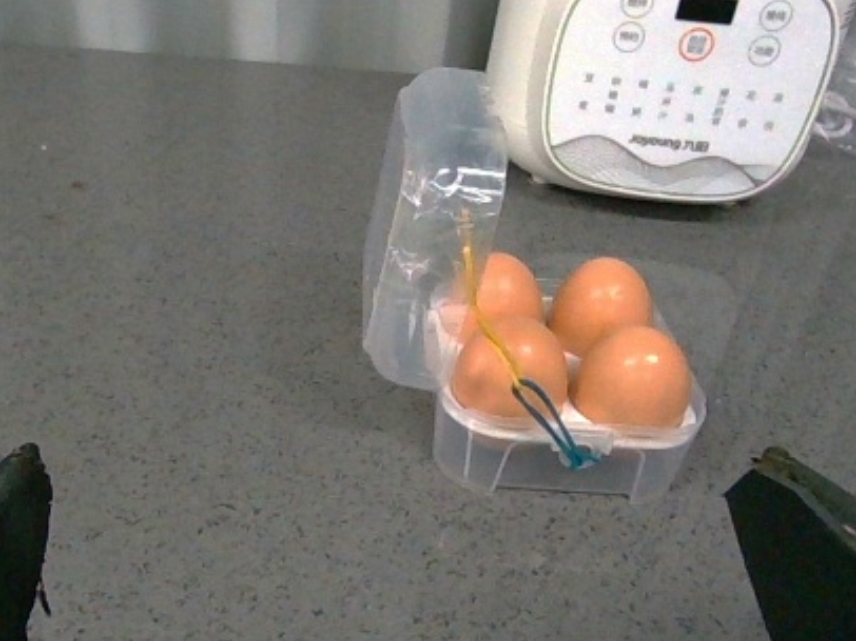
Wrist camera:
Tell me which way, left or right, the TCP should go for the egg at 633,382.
Right
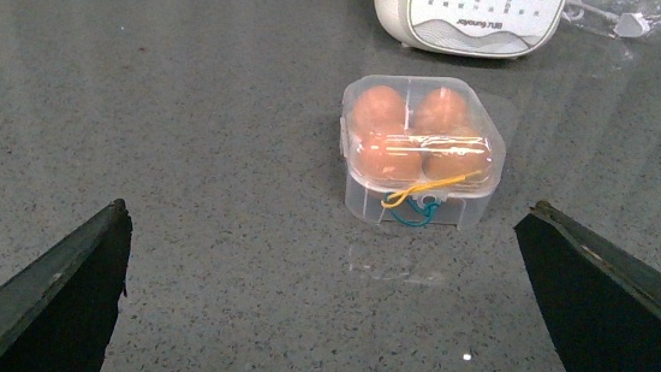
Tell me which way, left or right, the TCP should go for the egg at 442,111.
Right
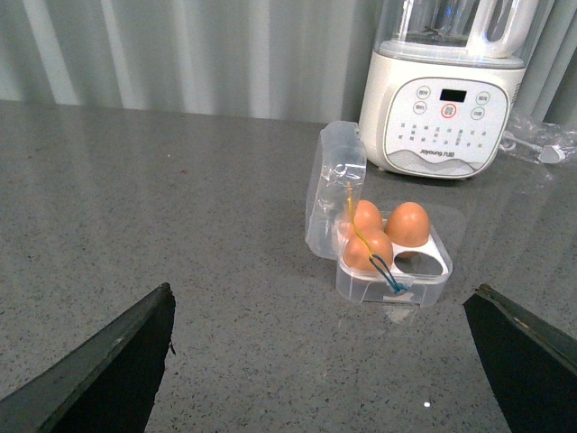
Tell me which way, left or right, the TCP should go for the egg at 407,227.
Right
